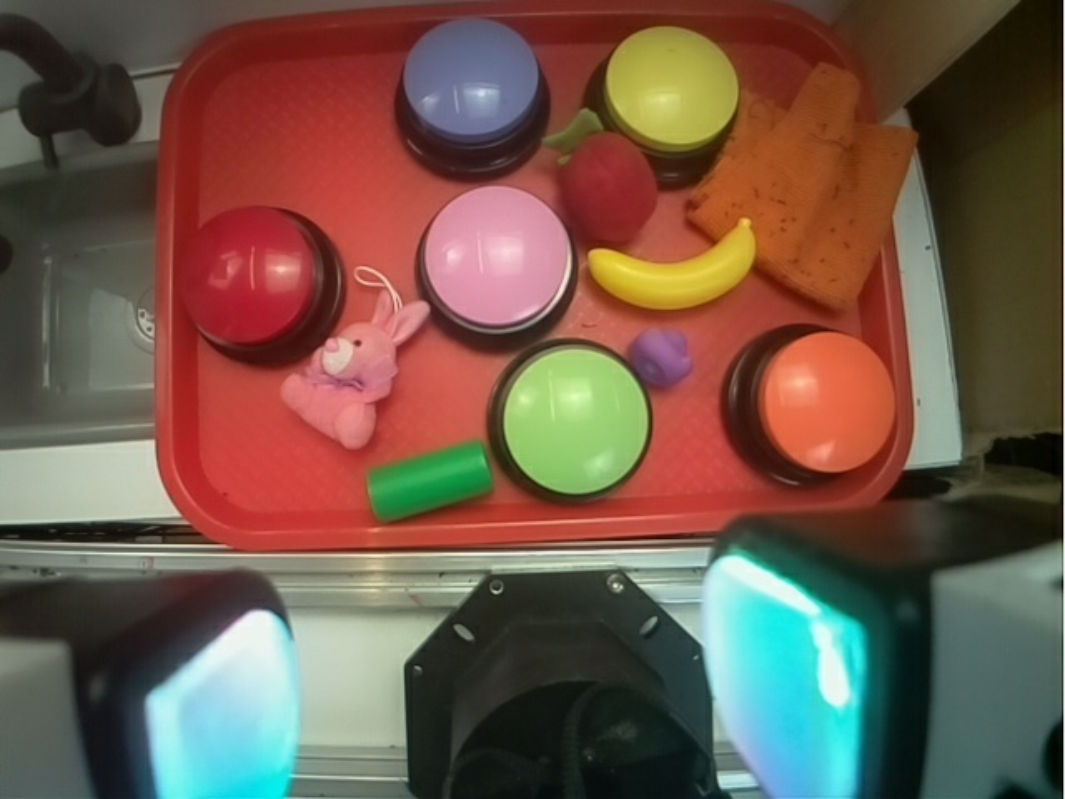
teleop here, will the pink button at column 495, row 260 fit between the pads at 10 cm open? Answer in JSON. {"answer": true}
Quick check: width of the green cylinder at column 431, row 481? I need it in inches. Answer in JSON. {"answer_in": 1.1}
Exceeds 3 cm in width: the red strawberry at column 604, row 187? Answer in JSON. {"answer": true}
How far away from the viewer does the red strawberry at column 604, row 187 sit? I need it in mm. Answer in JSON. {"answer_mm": 271}
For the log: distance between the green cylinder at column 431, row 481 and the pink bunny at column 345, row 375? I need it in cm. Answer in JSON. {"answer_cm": 6.8}
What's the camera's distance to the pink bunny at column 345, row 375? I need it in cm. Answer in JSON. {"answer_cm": 27.1}
